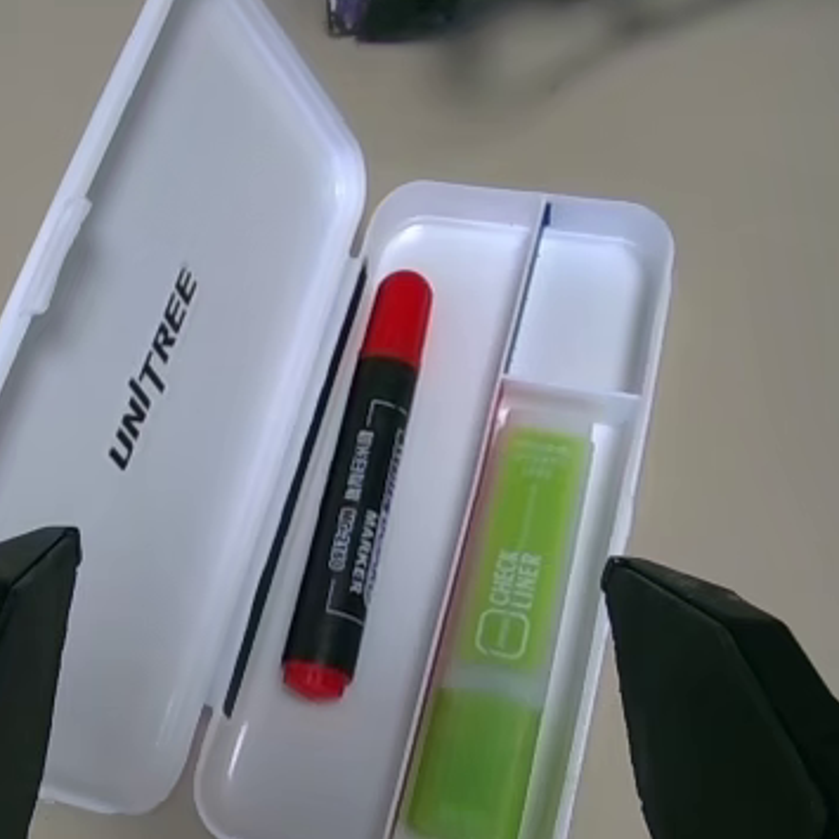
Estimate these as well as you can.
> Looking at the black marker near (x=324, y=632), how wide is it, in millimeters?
17 millimeters.
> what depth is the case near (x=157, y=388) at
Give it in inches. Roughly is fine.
9 inches.
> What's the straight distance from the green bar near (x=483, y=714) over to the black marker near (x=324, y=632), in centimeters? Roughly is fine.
4 centimeters.
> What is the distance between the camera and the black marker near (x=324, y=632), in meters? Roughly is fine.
0.23 meters.
